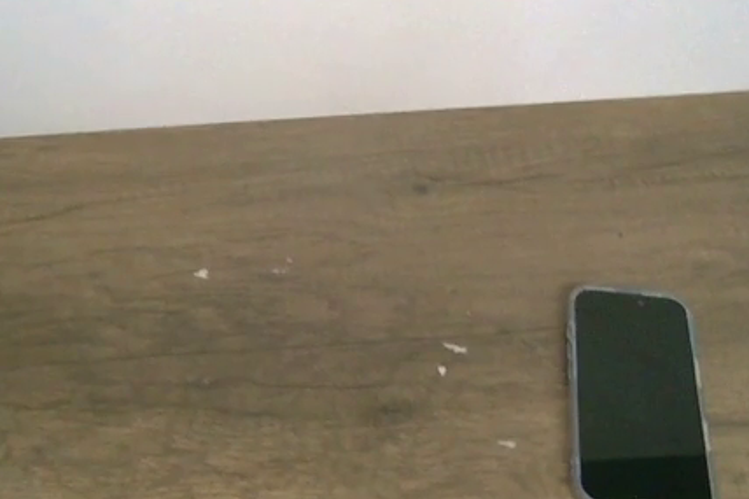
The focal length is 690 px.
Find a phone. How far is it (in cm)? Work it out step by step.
Location: (641, 436)
Opposite edges: (573, 404), (701, 399)
Size in pixels = √((701 − 573)² + (404 − 399)²) = 128 px
Actual size ≈ 7.5 cm
Depth = focal length × actual size ÷ size in pixels = 690 × 7.5 ÷ 128 = 40.4 cm
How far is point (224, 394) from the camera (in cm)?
43.5
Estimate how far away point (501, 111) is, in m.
0.578
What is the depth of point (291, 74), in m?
0.551
